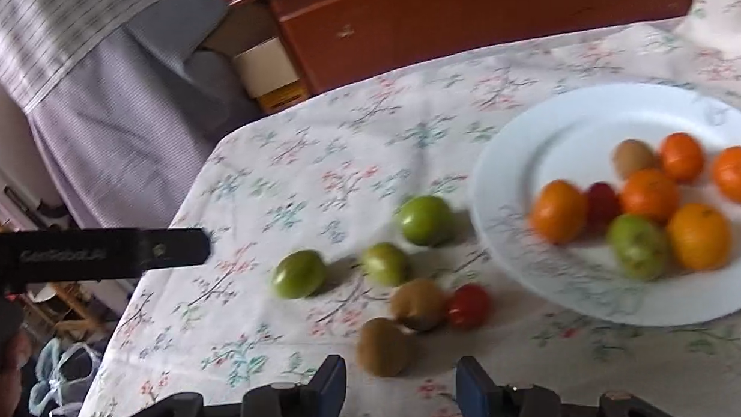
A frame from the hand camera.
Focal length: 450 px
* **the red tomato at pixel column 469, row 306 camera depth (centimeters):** 21.2
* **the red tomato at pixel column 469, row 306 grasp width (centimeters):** 2.1
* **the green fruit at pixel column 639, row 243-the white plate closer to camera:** green fruit
